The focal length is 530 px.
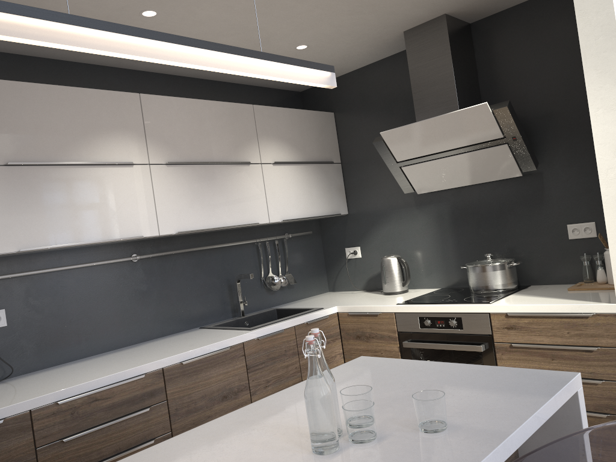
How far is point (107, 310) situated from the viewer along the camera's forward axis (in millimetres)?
3016

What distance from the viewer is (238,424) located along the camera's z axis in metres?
1.50

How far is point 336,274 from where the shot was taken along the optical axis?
4.28m

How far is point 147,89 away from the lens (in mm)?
3340

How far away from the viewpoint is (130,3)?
243cm

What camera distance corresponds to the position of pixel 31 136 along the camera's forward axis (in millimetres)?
2511

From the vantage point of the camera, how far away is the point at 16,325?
2.67 m

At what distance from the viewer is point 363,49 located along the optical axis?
352cm

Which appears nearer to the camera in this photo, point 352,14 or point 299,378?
point 352,14

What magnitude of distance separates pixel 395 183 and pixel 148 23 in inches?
76.7

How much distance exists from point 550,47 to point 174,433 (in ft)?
9.44

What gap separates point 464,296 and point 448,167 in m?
0.81

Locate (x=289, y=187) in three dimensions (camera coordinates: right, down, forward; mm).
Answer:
(-131, -298, 3697)

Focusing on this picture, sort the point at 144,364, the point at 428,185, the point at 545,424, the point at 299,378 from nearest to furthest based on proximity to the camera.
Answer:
the point at 545,424, the point at 144,364, the point at 299,378, the point at 428,185

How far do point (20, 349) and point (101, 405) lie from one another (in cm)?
66

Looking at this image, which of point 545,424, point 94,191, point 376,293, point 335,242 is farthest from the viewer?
point 335,242

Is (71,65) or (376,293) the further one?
(376,293)

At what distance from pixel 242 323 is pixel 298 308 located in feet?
1.27

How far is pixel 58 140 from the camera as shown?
2.60 meters

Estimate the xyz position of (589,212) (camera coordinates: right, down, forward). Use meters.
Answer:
(1.56, -0.10, 2.95)

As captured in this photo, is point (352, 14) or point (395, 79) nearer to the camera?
point (352, 14)

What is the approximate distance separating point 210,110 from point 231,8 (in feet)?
2.56

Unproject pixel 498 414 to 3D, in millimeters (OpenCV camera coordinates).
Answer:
(465, 449, 1303)
